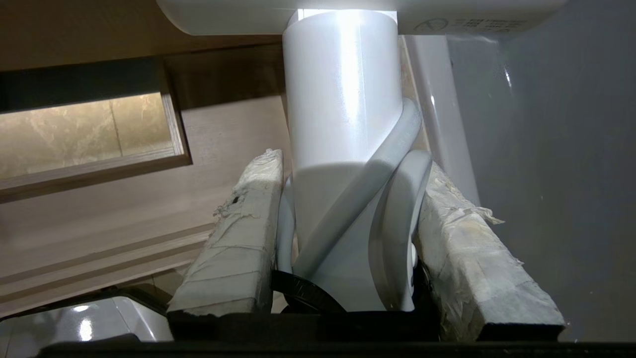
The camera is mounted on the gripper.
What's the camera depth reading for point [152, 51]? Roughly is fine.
570mm
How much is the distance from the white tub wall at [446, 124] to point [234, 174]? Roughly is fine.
498mm
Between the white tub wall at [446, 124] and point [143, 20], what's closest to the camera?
point [143, 20]
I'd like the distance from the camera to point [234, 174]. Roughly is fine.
789mm
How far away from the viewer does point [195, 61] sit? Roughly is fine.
749mm
